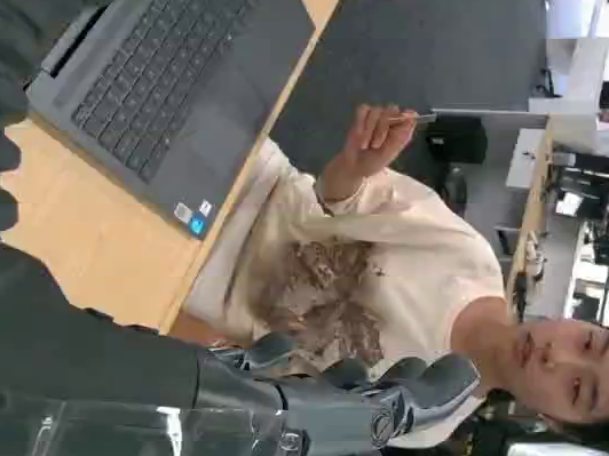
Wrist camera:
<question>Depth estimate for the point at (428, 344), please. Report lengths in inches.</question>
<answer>about 30.4 in</answer>
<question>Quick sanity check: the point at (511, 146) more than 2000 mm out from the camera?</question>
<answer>yes</answer>
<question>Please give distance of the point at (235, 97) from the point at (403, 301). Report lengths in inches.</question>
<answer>about 16.3 in</answer>
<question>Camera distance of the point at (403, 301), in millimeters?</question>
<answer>about 802 mm</answer>
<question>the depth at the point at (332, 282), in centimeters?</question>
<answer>about 86.4 cm</answer>
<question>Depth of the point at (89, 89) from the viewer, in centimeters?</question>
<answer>about 46.8 cm</answer>
